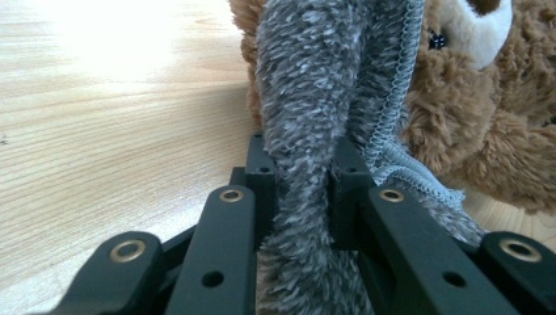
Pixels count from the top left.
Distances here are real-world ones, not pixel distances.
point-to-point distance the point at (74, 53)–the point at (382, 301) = 22 centimeters
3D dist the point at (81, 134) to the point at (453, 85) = 19 centimeters
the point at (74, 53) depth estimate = 18 centimeters
